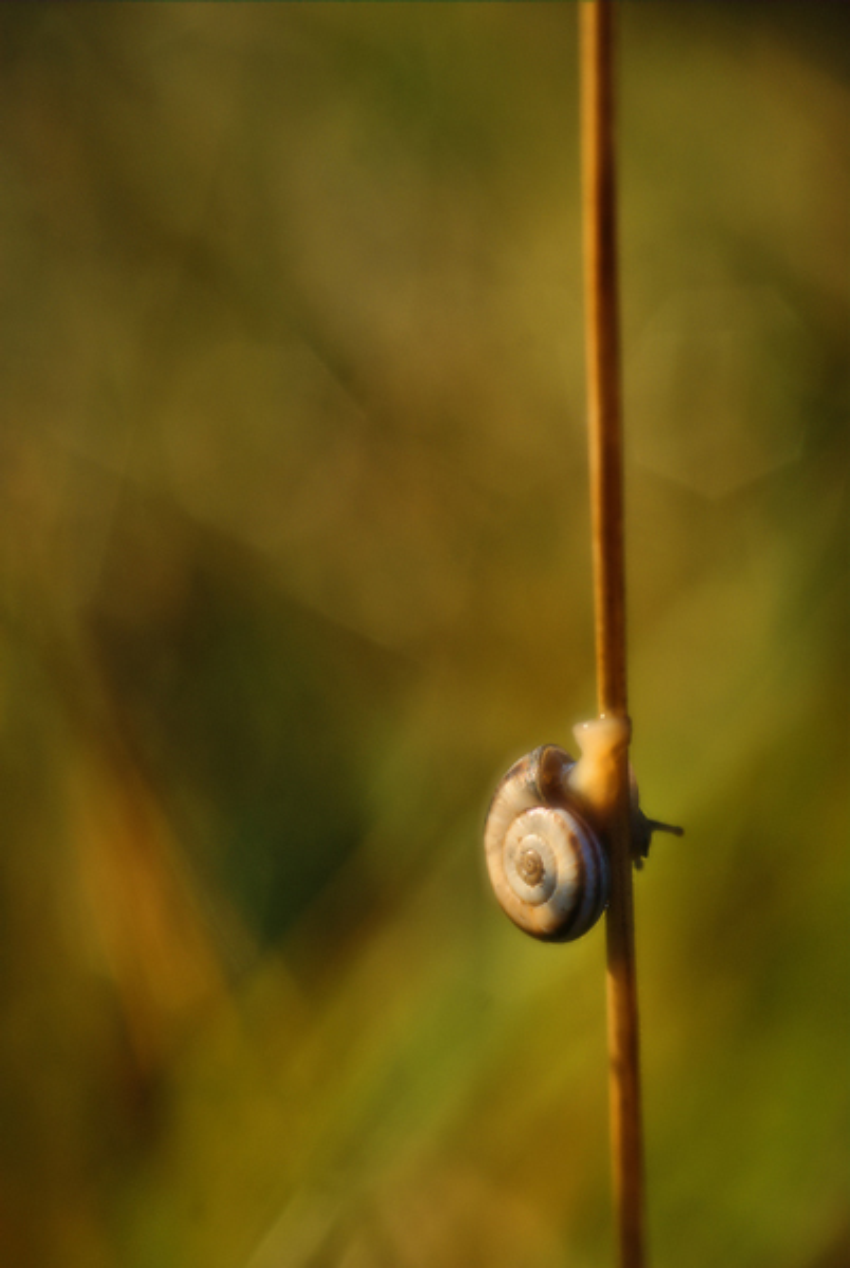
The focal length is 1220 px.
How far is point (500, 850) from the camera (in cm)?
8.3
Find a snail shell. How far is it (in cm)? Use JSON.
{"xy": [544, 850], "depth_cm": 7.6}
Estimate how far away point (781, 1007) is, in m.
0.100
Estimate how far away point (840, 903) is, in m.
0.102
